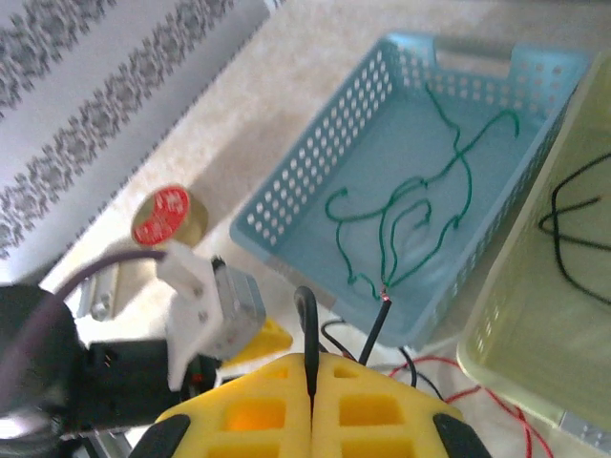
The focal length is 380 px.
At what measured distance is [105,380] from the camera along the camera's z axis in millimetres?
213

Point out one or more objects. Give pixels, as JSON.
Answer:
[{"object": "black cable", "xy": [304, 316]}]

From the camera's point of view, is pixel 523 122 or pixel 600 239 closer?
pixel 600 239

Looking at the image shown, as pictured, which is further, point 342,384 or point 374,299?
point 374,299

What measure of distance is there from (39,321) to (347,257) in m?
0.287

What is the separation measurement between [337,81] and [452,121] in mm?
191

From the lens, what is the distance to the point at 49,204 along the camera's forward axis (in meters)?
0.615

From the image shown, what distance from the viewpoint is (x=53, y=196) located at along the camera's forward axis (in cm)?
61.6

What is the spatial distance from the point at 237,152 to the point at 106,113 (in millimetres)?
257

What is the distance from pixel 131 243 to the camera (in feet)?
1.808

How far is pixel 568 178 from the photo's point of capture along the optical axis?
33.5 centimetres

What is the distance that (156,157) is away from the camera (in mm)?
632

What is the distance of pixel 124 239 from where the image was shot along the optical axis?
1.849 feet

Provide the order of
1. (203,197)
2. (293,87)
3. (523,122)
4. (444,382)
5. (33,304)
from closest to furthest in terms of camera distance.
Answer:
1. (33,304)
2. (444,382)
3. (523,122)
4. (203,197)
5. (293,87)

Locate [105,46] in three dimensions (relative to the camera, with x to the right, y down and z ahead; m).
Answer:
(-0.315, -0.294, 0.584)

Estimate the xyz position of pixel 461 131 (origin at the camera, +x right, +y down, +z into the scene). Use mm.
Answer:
(173, -113, 414)

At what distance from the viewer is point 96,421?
0.697 ft

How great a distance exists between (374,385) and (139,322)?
46.7 cm
